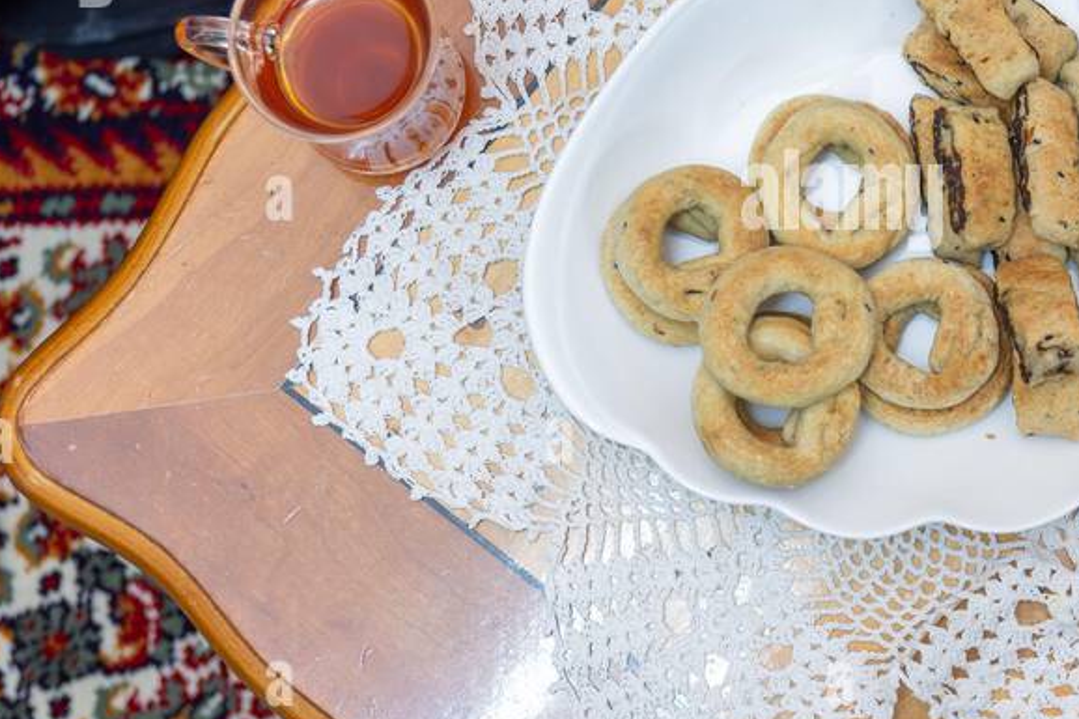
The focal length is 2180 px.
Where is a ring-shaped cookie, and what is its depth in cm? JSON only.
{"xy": [852, 146], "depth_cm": 68.4}
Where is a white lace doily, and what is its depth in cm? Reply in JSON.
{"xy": [727, 583], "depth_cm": 69.6}
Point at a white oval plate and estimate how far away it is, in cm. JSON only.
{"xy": [857, 55], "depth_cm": 70.8}
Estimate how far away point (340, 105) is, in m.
0.70
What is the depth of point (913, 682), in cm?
68.8
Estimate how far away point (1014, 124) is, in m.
0.69
